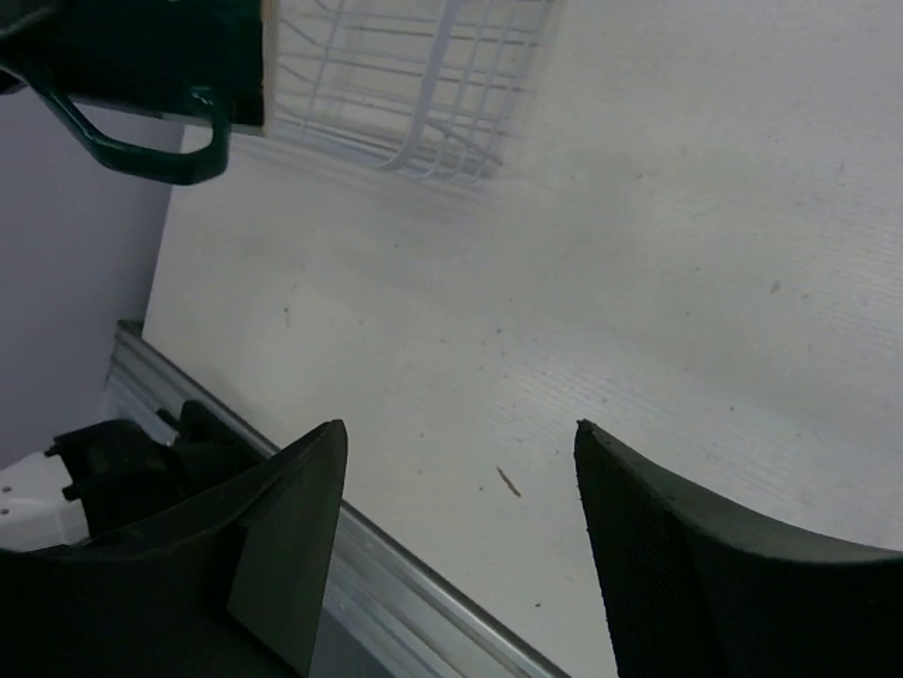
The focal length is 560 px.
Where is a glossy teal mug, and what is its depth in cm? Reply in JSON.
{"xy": [184, 60], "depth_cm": 20.3}
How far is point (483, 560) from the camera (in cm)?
38.5
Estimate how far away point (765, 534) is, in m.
0.069
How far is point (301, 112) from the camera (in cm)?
50.6
